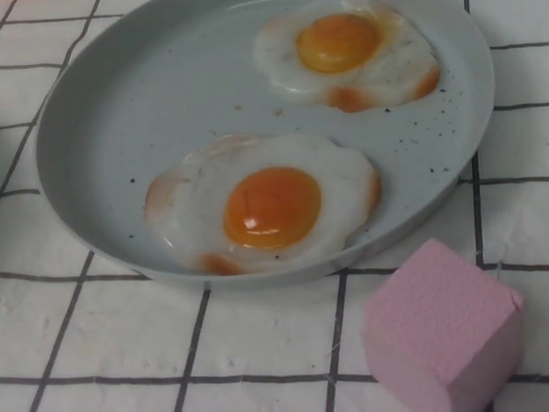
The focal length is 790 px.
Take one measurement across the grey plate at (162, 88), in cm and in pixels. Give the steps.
Real size: about 18.2 cm
Edges: (39, 170), (494, 79)
Apparent size = sqrt((494 - 39)^2 + (170 - 79)^2) = 464 px
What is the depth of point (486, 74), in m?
0.32
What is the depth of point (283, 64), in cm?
35.5
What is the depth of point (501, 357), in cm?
22.9
